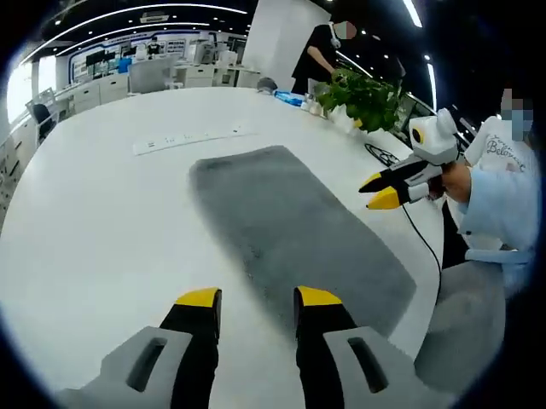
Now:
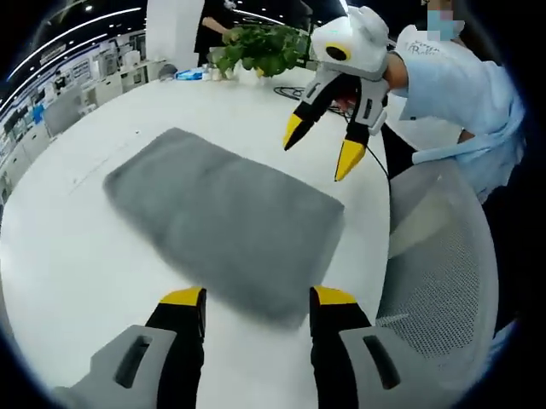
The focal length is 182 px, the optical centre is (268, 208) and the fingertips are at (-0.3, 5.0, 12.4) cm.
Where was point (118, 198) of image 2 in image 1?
[205, 192]
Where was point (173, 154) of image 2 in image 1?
[280, 174]
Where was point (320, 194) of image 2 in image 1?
[401, 267]
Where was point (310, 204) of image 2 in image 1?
[391, 273]
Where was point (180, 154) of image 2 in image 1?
[288, 177]
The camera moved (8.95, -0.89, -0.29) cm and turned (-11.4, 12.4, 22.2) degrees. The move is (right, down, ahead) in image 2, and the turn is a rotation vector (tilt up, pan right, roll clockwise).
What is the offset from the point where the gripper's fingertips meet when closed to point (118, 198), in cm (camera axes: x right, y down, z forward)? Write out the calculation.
In image 1: (205, 192)
Lens distortion: too large to triangulate
Depth by eye ≈ 21.1 cm
Right of the camera ≈ -23.5 cm
Down from the camera ≈ -1.4 cm
Offset = (right, down, depth) - fingertips = (-23.5, -1.4, 21.1) - (-0.3, 5.0, 12.4) = (-23.2, -6.4, 8.7) cm
Between the fingers? no
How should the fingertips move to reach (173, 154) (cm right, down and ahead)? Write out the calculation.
In image 1: (280, 174)
Lens distortion: too large to triangulate
Depth by eye ≈ 27.2 cm
Right of the camera ≈ -16.3 cm
Down from the camera ≈ -9.2 cm
Offset = (right, down, depth) - fingertips = (-16.3, -9.2, 27.2) - (-0.3, 5.0, 12.4) = (-16.0, -14.2, 14.8) cm
Between the fingers? no
